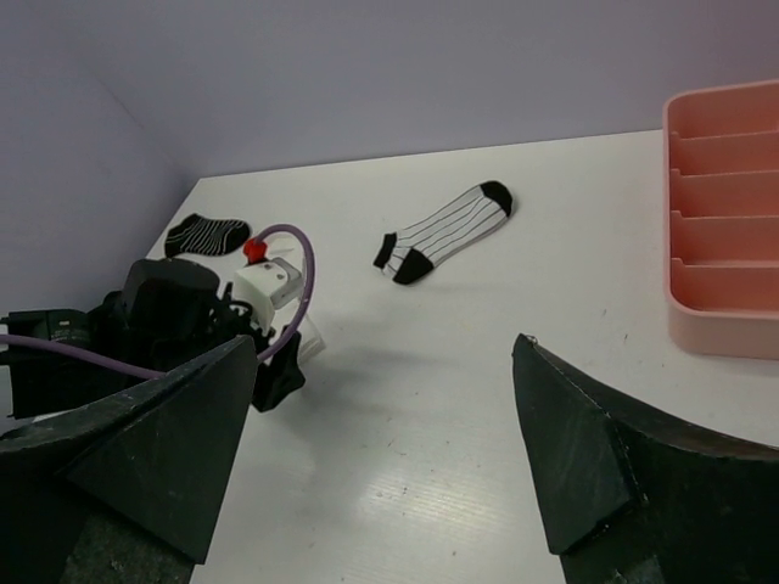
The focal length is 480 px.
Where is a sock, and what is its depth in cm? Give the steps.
Position in the image: (415, 250)
Edge pixels: (381, 268), (511, 198)
Apparent size = sqrt((511 - 381)^2 + (268 - 198)^2) = 148 px
Physical size: about 19.7 cm
Depth = focal length * physical size / apparent size = 480 * 19.7 / 148 = 63.9 cm
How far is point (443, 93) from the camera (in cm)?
68.2
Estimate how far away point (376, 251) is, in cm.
68.7
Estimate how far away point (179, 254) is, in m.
0.865
